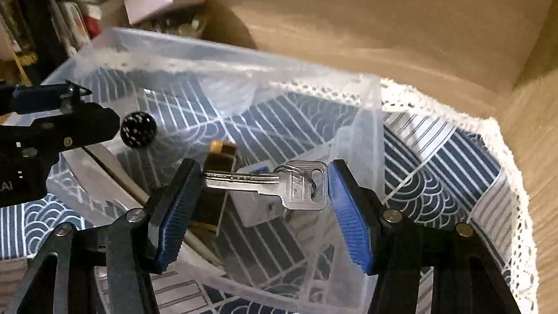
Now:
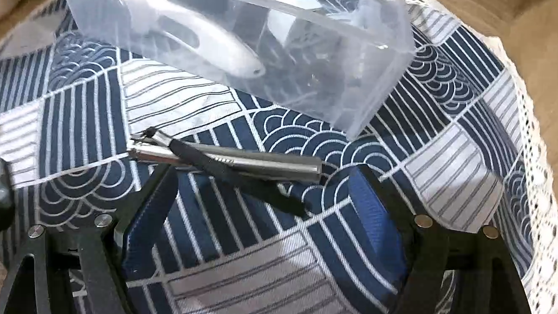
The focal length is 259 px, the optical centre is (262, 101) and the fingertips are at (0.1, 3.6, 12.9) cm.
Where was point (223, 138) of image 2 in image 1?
out of view
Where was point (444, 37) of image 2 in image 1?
[435, 148]
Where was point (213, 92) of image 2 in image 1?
[180, 284]
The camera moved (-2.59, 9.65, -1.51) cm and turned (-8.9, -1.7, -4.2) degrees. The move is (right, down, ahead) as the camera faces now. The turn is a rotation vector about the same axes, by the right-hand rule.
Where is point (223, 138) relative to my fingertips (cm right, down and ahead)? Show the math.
Same point in image 1: out of view, so can't triangulate
Depth by eye ≈ 14.5 cm
Right of the camera = (x − centre x) × depth / focal length = (223 − 262) × 14.5 / 259 = -2.2 cm
Down from the camera = (y − centre y) × depth / focal length = (138 − 101) × 14.5 / 259 = 2.1 cm
From the fingertips = (right, down, depth) − fingertips = (-2.2, 2.1, 14.5) − (0.1, 3.6, 12.9) = (-2.3, -1.5, 1.6) cm
Between the fingers? no
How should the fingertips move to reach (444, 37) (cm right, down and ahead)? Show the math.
Same point in image 1: (435, 148)
Lens distortion: too large to triangulate
Depth by eye ≈ 22.8 cm
Right of the camera ≈ 20.2 cm
Down from the camera ≈ -7.2 cm
From the fingertips = (right, down, depth) − fingertips = (20.2, -7.2, 22.8) − (0.1, 3.6, 12.9) = (20.1, -10.8, 9.9) cm
Between the fingers? no
